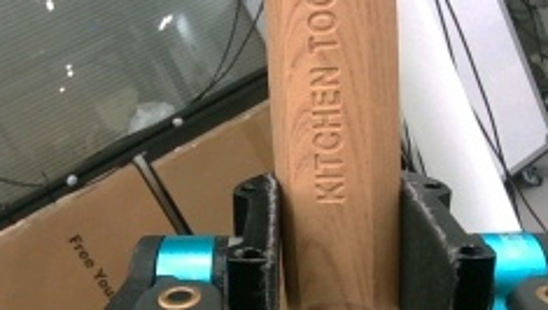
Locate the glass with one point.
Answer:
[24,47]

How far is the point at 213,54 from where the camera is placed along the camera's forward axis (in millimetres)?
2794

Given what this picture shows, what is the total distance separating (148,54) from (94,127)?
462mm

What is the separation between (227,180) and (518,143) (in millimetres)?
1366

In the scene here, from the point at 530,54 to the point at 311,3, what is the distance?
2.979 meters

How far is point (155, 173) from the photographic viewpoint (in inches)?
73.86

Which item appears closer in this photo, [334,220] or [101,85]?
[334,220]

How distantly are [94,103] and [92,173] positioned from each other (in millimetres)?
1622

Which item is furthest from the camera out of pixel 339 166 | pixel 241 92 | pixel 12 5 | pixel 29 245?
pixel 12 5

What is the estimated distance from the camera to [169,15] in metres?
2.716

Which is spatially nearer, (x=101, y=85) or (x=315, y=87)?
(x=315, y=87)

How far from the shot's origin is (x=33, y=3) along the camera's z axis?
2493 mm

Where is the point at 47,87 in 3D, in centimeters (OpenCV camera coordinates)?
(-109.4, -32.2, 250.6)

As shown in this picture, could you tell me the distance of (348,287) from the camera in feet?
0.315

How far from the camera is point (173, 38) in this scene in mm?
2721

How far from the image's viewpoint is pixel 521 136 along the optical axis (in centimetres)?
232.6

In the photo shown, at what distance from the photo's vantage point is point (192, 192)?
1900mm

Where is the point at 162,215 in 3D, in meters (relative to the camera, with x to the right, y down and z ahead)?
(-0.409, 0.225, 1.855)
